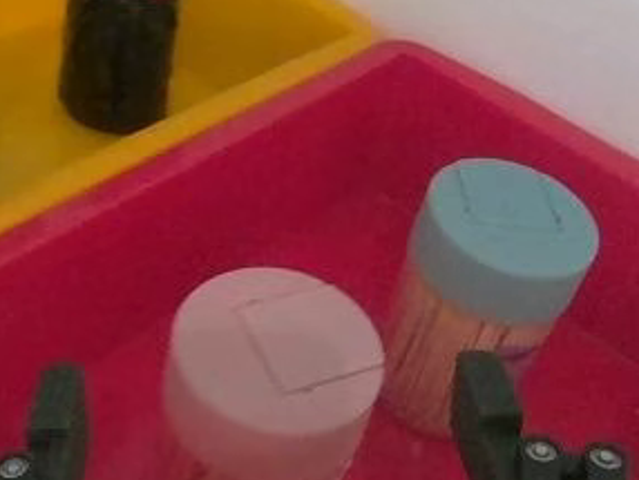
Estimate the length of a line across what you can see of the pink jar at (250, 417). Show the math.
Real size ≈ 4.5 cm
Opposite edges: (166, 416), (367, 419)
Apparent size = sqrt((367 - 166)^2 + (419 - 416)^2) = 201 px
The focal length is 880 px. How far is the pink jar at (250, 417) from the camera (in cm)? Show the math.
Depth = focal length * real size / apparent size = 880 * 4.5 / 201 = 19.7 cm
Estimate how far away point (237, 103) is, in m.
0.29
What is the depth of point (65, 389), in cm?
15.9
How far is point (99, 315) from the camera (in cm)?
27.2
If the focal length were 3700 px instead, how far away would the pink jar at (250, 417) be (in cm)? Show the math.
Depth = focal length * real size / apparent size = 3700 * 4.5 / 201 = 82.8 cm
